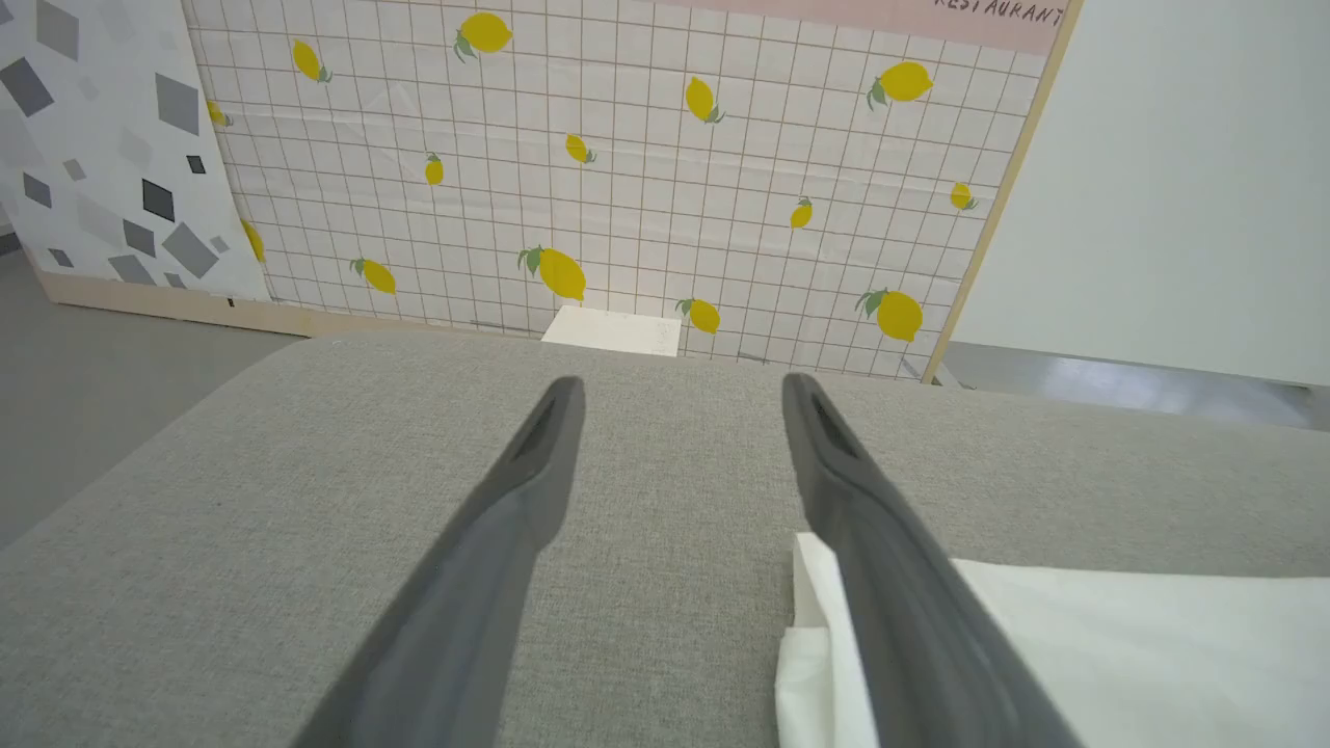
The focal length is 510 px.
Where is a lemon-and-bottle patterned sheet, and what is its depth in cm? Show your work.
Location: (750, 159)
Endpoints: (211, 119), (989, 209)
Size in pixels = √((989 - 211)² + (209 - 119)²) = 783 px
Physical size ≈ 124.8 cm
Distance from the camera = focal length · physical size / size in pixels = 510 · 124.8 / 783 = 81.3 cm
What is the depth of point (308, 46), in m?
0.738
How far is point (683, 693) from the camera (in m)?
0.185
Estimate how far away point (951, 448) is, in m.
0.324
